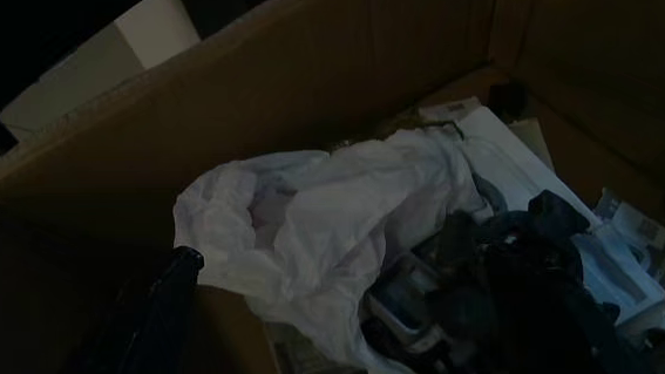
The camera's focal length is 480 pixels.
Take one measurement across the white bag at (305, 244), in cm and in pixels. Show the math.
Actual size: about 15.1 cm
Edges: (256, 315), (379, 140)
Size in pixels = sqrt((379 - 256)^2 + (315 - 140)^2) = 214 px
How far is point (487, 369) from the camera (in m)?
0.321
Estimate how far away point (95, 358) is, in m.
0.070
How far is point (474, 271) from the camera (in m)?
0.304
